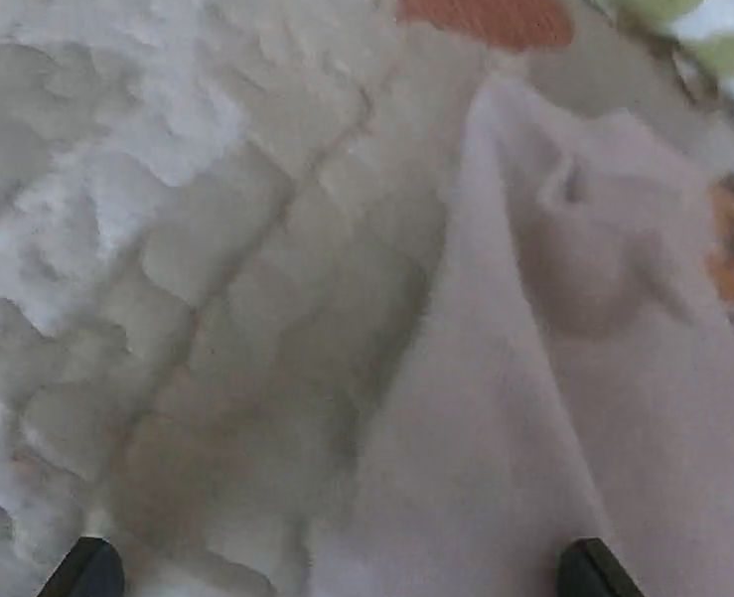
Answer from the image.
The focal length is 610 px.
- Taking 10 cm as the threshold, is pixel (465, 262) beyond it from the camera? Format: JSON
- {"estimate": true}
- Taking 30 cm as the threshold, is pixel (273, 354) beyond it from the camera? Format: JSON
- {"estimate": false}
- Taking 6 cm as the threshold, is pixel (151, 345) beyond it from the camera? Format: JSON
- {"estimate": true}
- Taking 30 cm as the threshold, is pixel (407, 548) beyond it from the camera? Format: JSON
- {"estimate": false}
- Taking 67 cm as the threshold, is pixel (648, 35) beyond it from the camera? Format: JSON
- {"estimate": false}
- Taking 30 cm as the threshold, is pixel (593, 136) beyond it from the camera? Format: JSON
- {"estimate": false}
- Estimate how far from the lens pixel (548, 226) is. Give it in cm. Format: JSON
- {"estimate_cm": 17.8}
